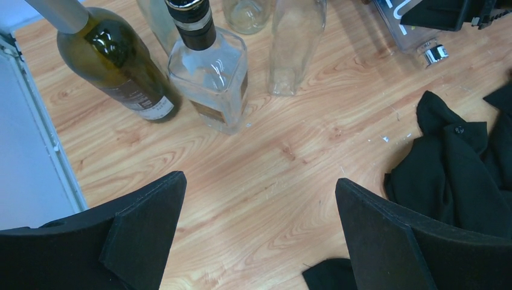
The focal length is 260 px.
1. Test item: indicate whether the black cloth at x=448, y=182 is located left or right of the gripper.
Right.
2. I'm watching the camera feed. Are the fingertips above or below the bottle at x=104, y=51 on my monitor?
Below.
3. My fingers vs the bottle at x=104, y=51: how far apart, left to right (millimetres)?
Left by 149 millimetres.
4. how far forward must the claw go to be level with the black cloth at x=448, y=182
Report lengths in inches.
5.2 inches.
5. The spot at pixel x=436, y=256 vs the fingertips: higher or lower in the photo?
Lower.
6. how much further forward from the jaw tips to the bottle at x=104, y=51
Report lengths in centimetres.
14.0 centimetres.
